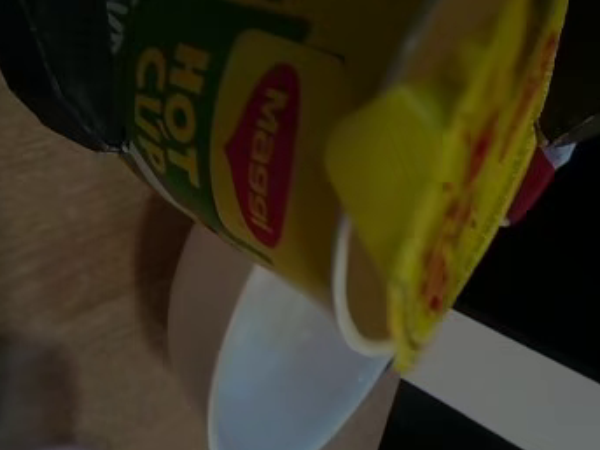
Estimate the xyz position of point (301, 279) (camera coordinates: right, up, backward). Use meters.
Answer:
(0.000, -0.010, -0.122)

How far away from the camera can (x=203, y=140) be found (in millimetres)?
119

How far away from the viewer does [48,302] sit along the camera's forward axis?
222mm

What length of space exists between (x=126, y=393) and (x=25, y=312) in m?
0.074

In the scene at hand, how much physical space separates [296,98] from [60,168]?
4.79 inches

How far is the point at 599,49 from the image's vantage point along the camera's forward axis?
3.46 inches

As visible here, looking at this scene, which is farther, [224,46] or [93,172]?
[93,172]

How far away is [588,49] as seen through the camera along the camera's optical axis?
0.294 feet

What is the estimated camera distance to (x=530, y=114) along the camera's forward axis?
11.9cm

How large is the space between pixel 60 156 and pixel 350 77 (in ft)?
0.419

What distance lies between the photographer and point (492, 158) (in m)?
0.114

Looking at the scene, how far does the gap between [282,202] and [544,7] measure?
0.048m

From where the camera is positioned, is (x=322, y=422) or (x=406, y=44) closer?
(x=406, y=44)

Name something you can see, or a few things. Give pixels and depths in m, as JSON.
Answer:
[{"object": "yellow-green noodle cup", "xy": [293, 123], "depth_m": 0.106}]

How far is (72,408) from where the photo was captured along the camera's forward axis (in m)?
0.253

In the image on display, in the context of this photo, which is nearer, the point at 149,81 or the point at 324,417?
the point at 149,81

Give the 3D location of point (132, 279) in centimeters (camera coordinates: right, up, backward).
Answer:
(-6.1, -2.0, -25.1)

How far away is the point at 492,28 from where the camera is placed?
0.309 feet
